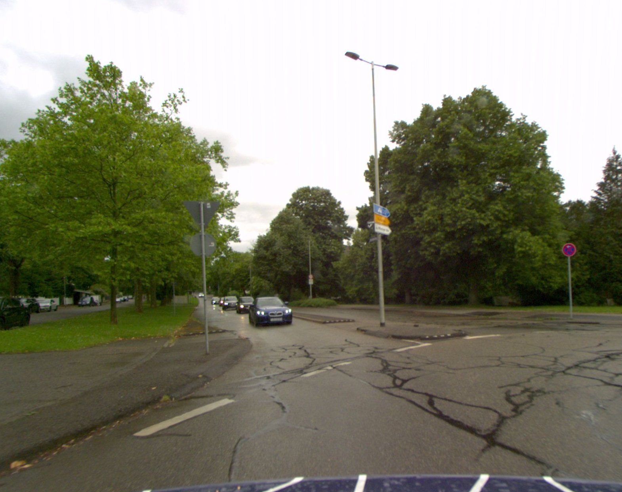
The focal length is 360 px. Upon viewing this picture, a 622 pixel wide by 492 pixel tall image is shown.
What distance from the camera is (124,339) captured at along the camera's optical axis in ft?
49.9

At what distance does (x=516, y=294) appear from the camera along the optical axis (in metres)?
33.1

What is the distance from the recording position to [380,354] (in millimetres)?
8640

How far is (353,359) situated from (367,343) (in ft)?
7.62

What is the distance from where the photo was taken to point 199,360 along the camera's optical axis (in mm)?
8864

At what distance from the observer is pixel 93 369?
8.71 meters

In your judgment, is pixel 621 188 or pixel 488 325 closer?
pixel 488 325

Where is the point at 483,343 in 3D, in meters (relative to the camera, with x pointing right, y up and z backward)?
(4.83, -2.69, -9.22)

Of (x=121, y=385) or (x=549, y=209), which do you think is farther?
(x=549, y=209)

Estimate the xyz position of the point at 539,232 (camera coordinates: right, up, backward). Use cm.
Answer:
(1529, 95, -2243)

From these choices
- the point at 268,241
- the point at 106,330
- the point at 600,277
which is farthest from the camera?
the point at 268,241

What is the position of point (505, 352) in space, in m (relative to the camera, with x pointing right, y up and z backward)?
(4.71, -2.53, -7.88)

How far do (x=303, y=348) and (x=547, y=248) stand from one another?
17072 mm

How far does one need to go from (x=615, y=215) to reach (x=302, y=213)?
1628 inches

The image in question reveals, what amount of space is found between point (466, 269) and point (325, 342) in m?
18.4

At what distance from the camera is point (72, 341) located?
13.4 meters

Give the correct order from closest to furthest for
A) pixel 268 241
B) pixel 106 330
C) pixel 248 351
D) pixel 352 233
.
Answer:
pixel 248 351 → pixel 106 330 → pixel 268 241 → pixel 352 233

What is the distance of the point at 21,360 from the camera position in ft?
33.3

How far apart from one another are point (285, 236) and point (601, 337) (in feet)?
146

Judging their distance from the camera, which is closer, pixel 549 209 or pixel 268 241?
pixel 549 209

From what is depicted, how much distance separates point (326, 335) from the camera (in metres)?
13.5

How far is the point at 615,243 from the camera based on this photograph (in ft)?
82.4

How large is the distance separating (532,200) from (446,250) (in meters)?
6.04
